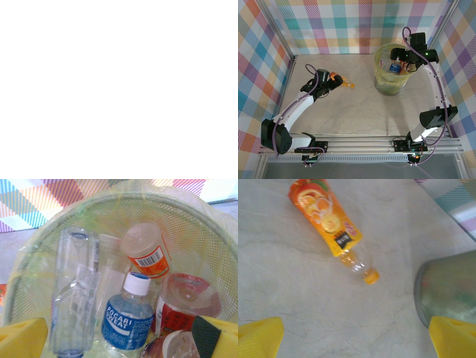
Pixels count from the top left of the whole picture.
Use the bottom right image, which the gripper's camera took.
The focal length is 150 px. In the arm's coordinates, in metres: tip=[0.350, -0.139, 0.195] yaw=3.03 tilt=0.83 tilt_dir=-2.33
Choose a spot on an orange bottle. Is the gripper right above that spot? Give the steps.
Orange bottle: at (327, 216)
Spot straight below the gripper: (296, 307)
Gap right in the image ≈ 0.024 m
Gap up in the image ≈ 0.137 m
Image right, in the arm's axes = (cos(yaw), sin(yaw)) = (cos(3.03), sin(3.03)) = (-0.994, 0.111)
Image up, in the arm's axes = (-sin(yaw), cos(yaw)) = (-0.111, -0.994)
Move = gap right × image right + gap up × image up = 0.024 × (-0.994, 0.111) + 0.137 × (-0.111, -0.994) = (-0.039, -0.134) m
New position = tip + move = (0.350, -0.139) + (-0.039, -0.134) = (0.311, -0.273) m
Distance to move = √((-0.039)² + (-0.134)²) = 0.140 m
Lined up (within 0.02 m)? 0.140 ≥ 0.02, so no
